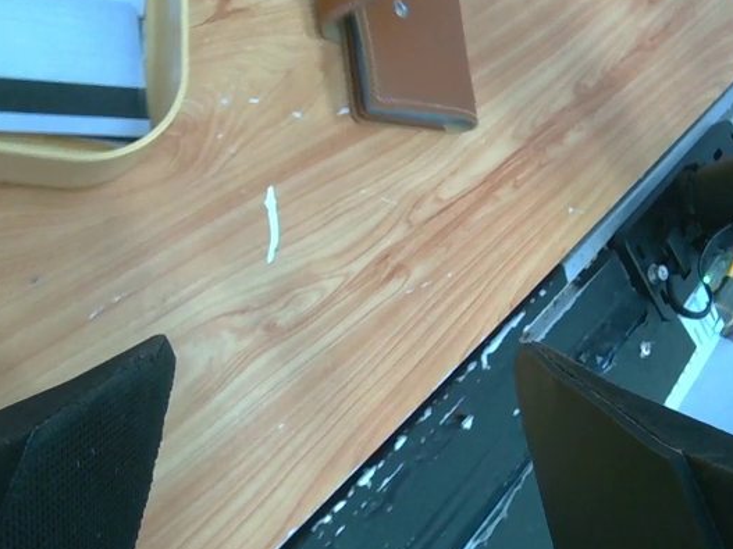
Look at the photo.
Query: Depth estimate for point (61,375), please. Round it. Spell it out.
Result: twenty-one centimetres
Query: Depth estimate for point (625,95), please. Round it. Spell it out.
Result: forty-three centimetres
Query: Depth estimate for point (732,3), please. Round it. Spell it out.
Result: fifty-five centimetres
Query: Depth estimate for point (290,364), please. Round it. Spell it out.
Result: twenty-six centimetres
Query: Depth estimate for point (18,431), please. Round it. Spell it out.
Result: nine centimetres
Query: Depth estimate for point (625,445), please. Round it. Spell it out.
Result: nine centimetres
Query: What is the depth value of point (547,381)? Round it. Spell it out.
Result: thirteen centimetres
